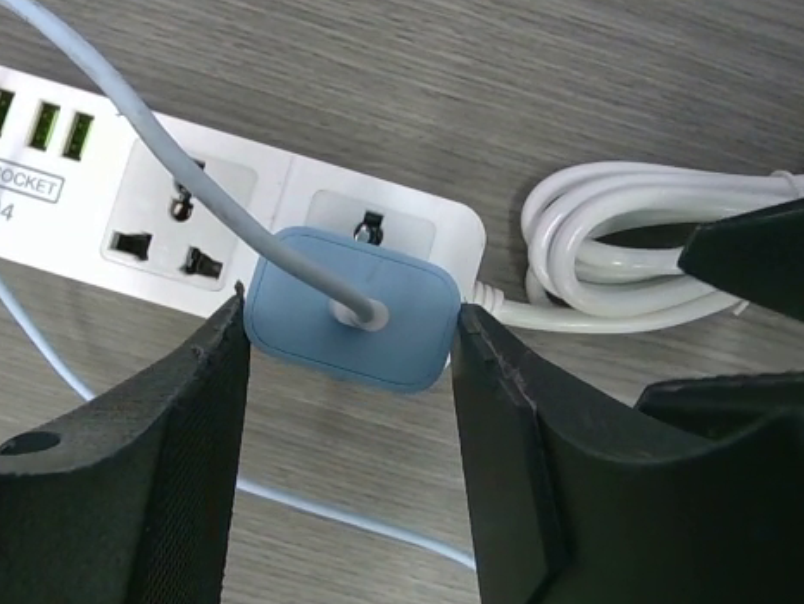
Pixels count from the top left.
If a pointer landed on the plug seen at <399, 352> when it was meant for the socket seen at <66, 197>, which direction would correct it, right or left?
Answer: left
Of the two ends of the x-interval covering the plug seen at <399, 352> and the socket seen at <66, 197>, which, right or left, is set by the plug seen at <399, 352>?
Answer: right
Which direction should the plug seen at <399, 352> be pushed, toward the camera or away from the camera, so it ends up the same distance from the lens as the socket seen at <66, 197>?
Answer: away from the camera
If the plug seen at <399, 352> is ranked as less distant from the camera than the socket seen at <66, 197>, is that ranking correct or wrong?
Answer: correct
